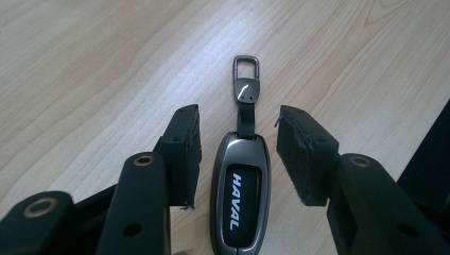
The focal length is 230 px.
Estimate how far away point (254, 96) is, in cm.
17.9
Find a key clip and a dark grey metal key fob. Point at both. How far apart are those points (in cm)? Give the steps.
Key clip: at (247, 88), depth ≈ 18.1 cm
Dark grey metal key fob: at (241, 175), depth ≈ 16.4 cm
Gap across the image ≈ 6.5 cm
Depth gap = 18.1 − 16.4 = 1.7 cm
Distance = √(gap across the image² + depth gap²) = √(6.5² + 1.7²) = 6.7 cm
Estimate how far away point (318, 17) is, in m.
0.21
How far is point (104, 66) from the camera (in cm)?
18.2
